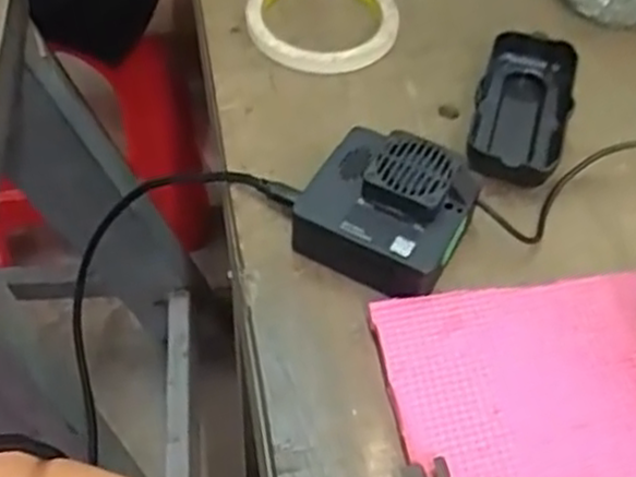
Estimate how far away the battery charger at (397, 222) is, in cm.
41.6
